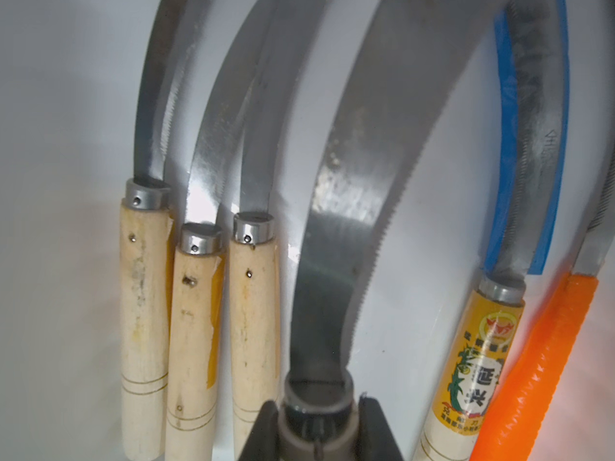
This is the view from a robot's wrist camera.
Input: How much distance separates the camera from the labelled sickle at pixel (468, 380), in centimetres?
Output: ~14.7 cm
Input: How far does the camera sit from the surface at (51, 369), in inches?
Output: ~4.7 in
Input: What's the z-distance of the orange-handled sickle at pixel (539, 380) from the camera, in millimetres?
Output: ~146 mm
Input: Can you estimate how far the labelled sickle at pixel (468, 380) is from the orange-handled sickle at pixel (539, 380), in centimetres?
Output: ~2.9 cm
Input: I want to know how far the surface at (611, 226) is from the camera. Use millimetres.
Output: ~129 mm
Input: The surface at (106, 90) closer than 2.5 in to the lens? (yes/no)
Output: no
